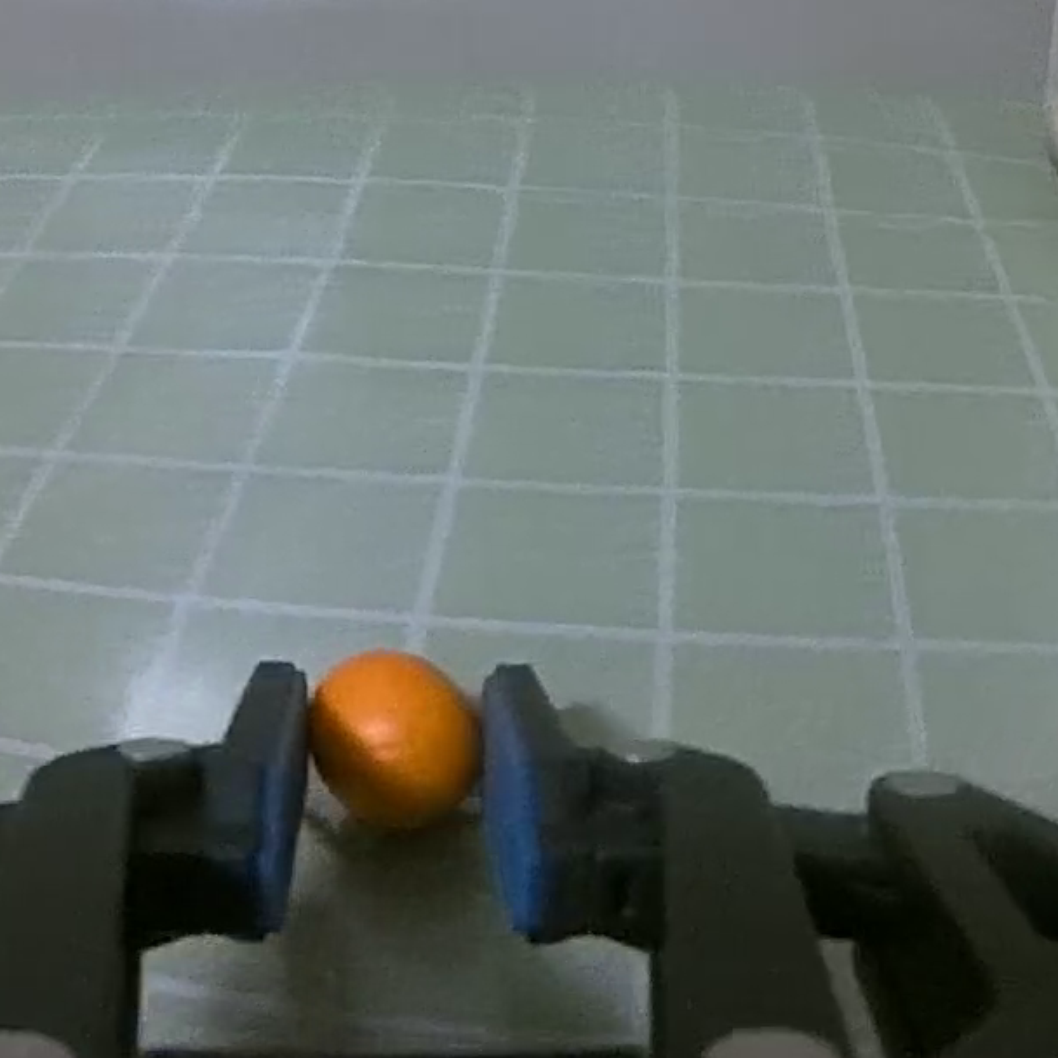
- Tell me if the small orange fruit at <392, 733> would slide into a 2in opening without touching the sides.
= yes
